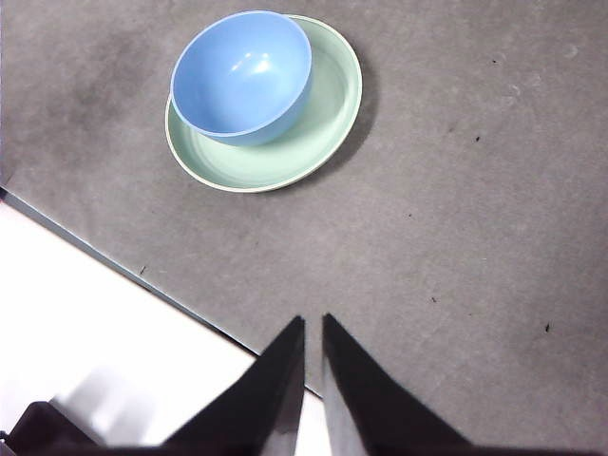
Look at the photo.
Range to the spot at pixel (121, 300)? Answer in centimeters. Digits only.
40.2

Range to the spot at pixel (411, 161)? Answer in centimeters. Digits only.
38.4

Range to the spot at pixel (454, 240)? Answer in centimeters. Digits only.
35.3

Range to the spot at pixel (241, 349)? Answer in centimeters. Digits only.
36.4

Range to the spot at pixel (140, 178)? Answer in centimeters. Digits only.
44.7

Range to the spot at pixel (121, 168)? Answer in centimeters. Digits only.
45.6

